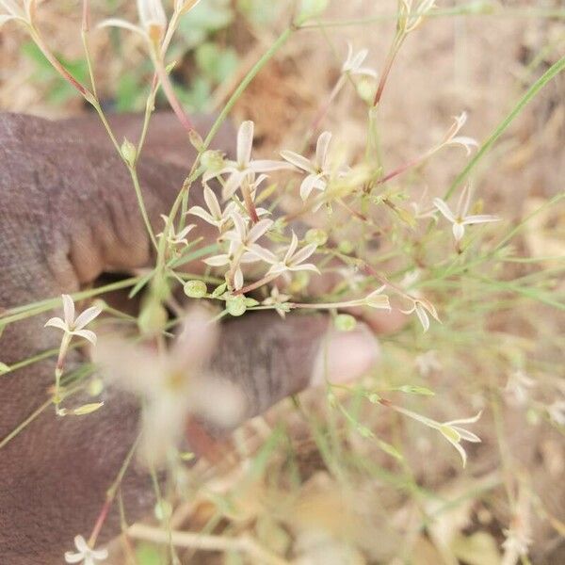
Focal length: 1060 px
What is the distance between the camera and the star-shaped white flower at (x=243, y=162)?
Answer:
21.5 cm
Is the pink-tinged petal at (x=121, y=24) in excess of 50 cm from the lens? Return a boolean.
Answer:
false
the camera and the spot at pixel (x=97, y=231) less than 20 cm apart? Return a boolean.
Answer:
false
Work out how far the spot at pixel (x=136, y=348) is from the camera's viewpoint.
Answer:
30.6 cm
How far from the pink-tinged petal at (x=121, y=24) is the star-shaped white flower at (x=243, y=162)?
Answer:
3.6 cm
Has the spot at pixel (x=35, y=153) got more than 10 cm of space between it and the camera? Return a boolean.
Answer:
true
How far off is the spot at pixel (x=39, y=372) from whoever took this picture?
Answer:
30.6 cm
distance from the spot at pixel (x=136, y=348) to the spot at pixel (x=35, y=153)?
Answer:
6.3 cm
